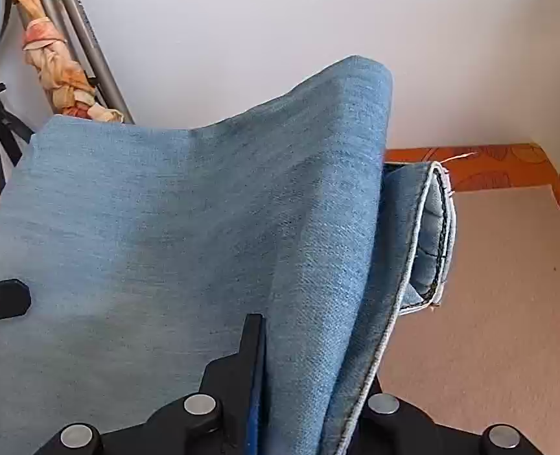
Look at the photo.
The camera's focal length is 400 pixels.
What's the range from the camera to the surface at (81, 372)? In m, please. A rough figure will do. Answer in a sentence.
The range from the camera to the surface at (81, 372) is 0.15 m.
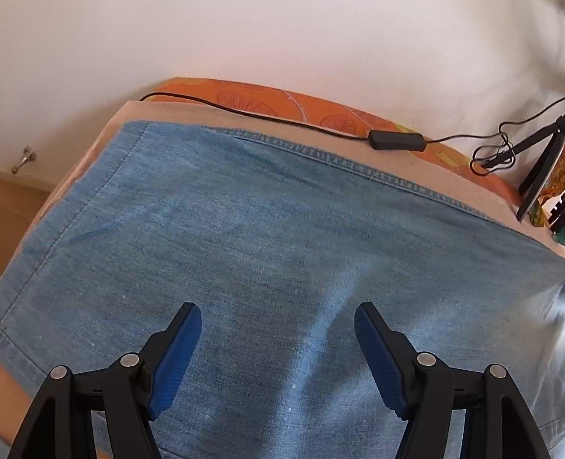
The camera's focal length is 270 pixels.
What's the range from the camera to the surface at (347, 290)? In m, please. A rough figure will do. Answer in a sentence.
The range from the camera to the surface at (347, 290) is 0.15 m.
